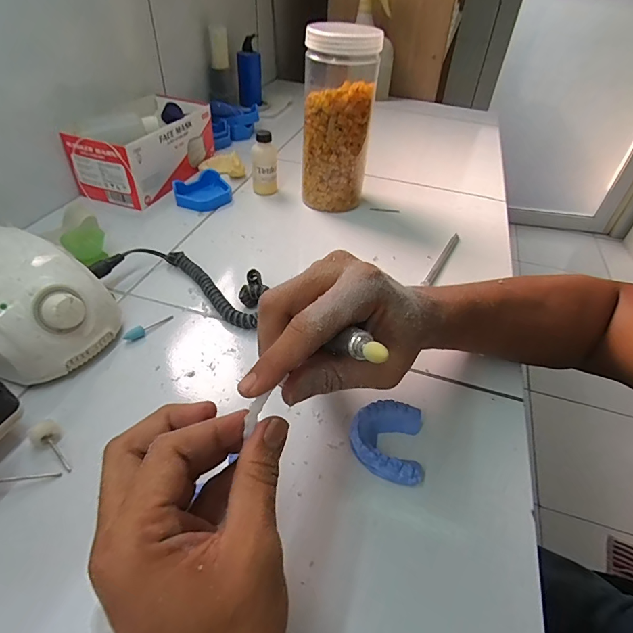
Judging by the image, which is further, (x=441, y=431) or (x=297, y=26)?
(x=297, y=26)

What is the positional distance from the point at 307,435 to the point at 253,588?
148 millimetres

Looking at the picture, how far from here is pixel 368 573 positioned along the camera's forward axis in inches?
9.83

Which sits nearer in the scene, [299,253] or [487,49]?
[299,253]

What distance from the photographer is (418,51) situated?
98.1 centimetres

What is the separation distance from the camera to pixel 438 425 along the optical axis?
330 millimetres

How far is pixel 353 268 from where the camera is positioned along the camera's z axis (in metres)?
0.238

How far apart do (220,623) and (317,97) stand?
1.661 feet

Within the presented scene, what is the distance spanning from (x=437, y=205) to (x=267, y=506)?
0.543 meters

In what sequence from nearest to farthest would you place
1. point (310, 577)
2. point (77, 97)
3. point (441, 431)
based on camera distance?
1. point (310, 577)
2. point (441, 431)
3. point (77, 97)

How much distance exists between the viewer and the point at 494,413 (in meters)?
0.343

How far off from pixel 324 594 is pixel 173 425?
13.7 centimetres

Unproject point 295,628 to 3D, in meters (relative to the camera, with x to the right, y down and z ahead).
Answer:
(-0.012, 0.174, 0.224)

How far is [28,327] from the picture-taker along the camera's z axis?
0.308m

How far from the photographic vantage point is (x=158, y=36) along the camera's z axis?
0.643m

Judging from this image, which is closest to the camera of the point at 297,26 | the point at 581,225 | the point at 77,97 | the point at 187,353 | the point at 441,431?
the point at 441,431

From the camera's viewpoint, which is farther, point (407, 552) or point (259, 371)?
point (407, 552)

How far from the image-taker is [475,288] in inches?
13.47

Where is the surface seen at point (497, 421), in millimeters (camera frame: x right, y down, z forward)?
(152, 88, 337)

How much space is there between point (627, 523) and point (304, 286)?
1.296 m

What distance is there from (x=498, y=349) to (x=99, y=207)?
1.718 feet

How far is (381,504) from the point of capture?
279mm

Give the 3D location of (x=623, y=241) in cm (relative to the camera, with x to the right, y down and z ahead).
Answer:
(171.3, -41.7, 224.0)
